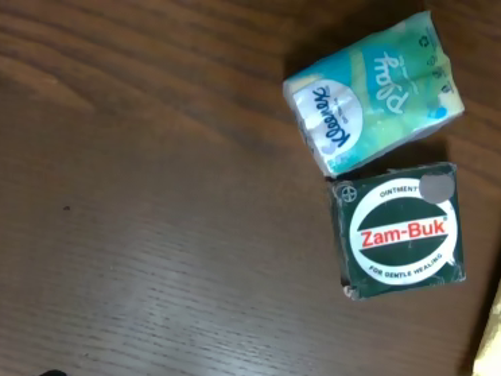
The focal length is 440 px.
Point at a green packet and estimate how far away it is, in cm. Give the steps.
Position in the image: (373, 96)
Endpoints: (301, 131), (449, 62)
Apparent size = sqrt((449 - 301)^2 + (131 - 62)^2) = 163 px
Real size ≈ 7.6 cm
Distance = focal length * real size / apparent size = 440 * 7.6 / 163 = 20.5 cm
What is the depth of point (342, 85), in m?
0.203
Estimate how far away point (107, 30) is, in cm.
22.4
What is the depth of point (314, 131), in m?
0.210
